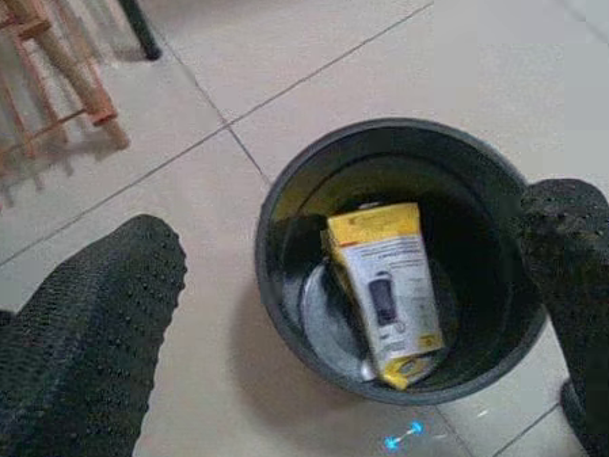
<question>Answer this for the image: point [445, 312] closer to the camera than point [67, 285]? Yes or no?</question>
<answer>no</answer>
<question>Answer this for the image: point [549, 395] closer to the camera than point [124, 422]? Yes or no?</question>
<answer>no</answer>
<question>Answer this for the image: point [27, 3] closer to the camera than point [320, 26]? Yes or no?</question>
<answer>yes</answer>
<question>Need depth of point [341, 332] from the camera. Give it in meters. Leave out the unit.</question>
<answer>0.634</answer>
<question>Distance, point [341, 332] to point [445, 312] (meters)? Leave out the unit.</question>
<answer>0.120</answer>
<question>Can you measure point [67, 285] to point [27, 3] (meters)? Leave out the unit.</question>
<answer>0.605</answer>
